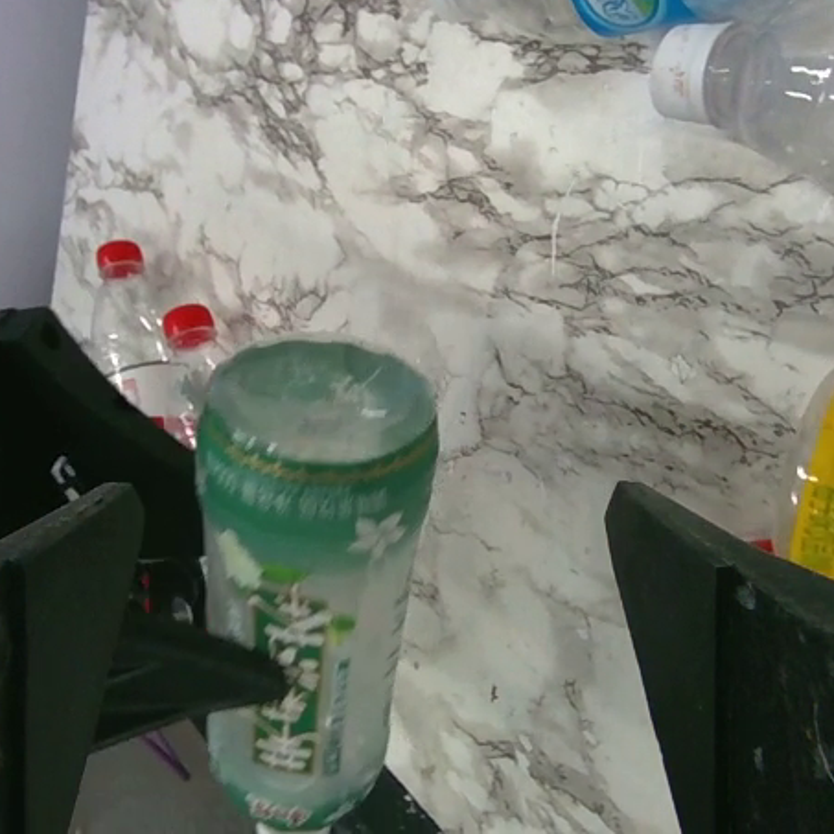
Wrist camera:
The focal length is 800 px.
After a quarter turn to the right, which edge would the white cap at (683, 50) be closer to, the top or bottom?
bottom
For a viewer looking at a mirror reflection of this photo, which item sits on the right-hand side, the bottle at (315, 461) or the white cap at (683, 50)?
the bottle
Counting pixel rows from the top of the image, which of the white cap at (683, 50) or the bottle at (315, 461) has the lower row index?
the white cap
